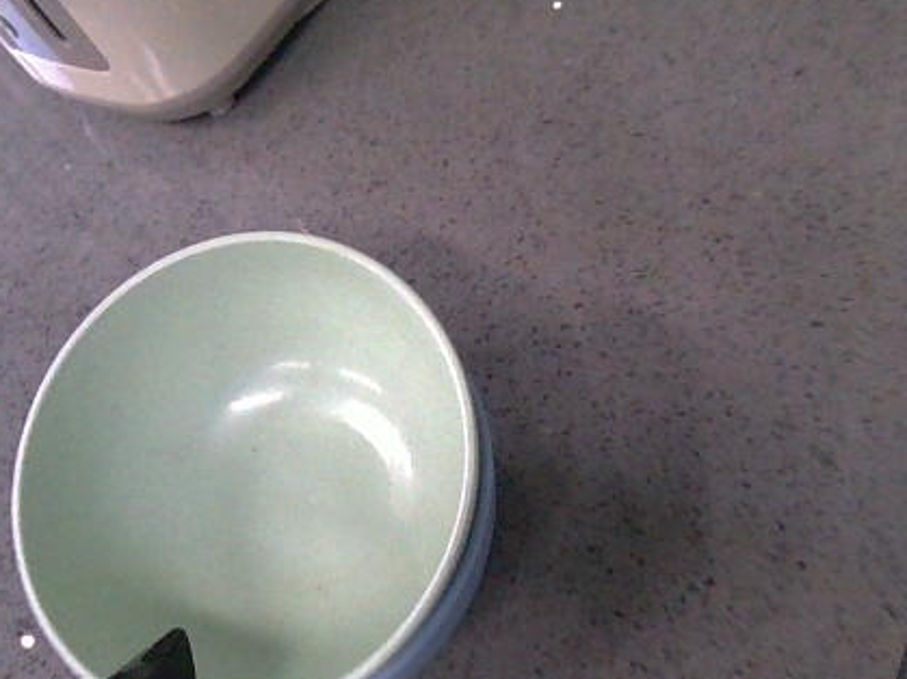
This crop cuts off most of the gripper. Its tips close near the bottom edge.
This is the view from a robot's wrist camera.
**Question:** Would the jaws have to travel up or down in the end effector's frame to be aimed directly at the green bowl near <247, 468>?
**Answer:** down

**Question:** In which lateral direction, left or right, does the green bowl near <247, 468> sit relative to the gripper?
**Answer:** left

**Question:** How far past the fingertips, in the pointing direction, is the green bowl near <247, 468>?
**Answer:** about 176 mm

